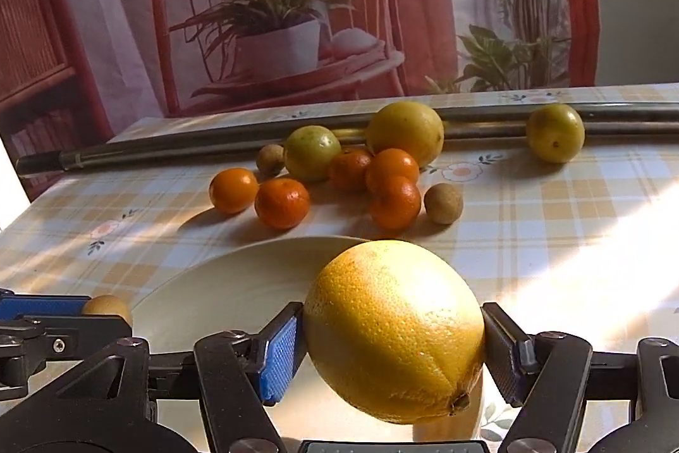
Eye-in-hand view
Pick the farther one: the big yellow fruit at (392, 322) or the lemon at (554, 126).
The lemon lies farther out.
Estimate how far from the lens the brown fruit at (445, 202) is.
The depth is 30.1 centimeters.
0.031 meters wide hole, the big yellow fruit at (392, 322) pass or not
no
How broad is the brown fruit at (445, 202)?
2.5 centimeters
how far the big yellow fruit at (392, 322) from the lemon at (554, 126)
It's about 26.7 centimeters.
